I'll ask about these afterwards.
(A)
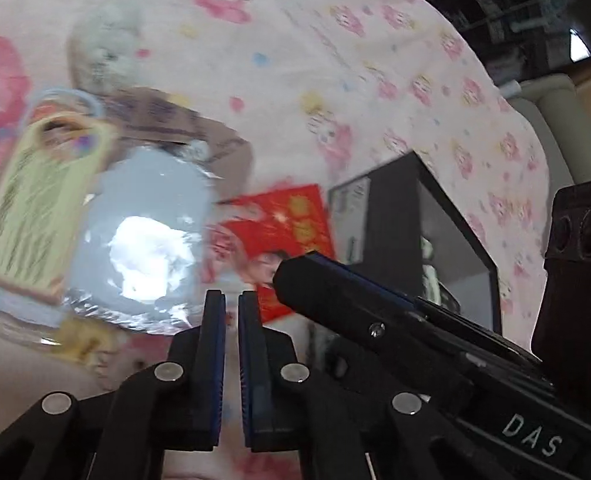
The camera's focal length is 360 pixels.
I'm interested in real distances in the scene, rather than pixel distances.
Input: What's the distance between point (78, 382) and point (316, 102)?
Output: 35.8 centimeters
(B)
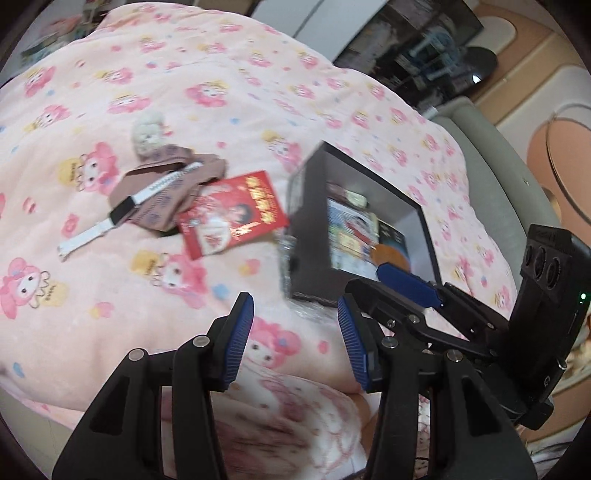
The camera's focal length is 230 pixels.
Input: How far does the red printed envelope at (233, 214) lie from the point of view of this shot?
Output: 28.1 centimeters
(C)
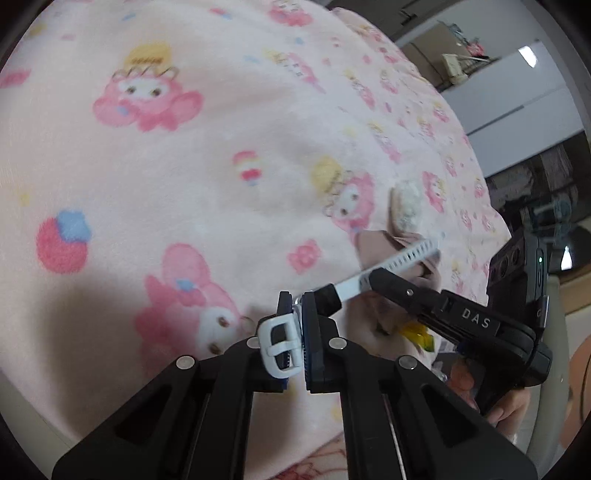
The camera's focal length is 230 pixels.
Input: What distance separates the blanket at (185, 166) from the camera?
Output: 12.8 centimeters
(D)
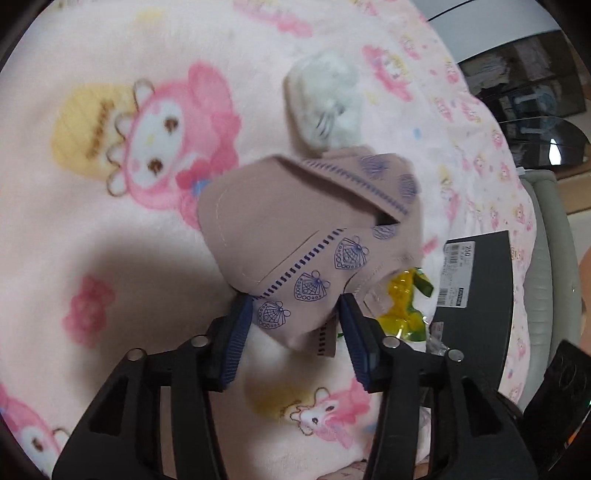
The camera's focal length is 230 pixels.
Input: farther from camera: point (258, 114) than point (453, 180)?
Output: No
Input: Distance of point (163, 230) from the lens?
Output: 8.6 centimeters
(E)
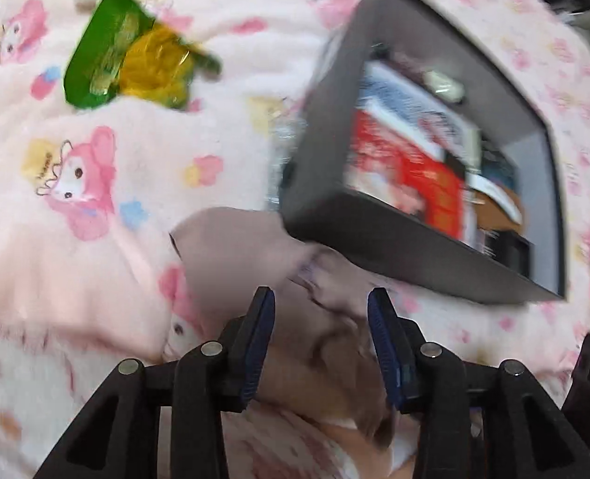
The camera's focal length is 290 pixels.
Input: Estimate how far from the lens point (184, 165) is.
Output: 17.3 centimeters
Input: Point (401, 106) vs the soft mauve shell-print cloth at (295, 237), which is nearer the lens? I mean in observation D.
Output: The soft mauve shell-print cloth at (295, 237)
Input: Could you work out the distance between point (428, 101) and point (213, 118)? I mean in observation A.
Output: 64.0 centimeters
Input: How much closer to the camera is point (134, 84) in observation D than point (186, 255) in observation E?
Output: 9.3 centimeters
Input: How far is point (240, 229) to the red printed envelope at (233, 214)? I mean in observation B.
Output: 2.1 centimeters
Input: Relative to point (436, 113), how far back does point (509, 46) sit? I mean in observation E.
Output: 18.6 centimeters
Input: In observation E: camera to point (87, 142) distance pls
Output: 15.4 centimeters
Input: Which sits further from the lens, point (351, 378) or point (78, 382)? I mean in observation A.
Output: Point (351, 378)
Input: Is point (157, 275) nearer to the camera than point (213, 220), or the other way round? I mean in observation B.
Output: Point (157, 275)
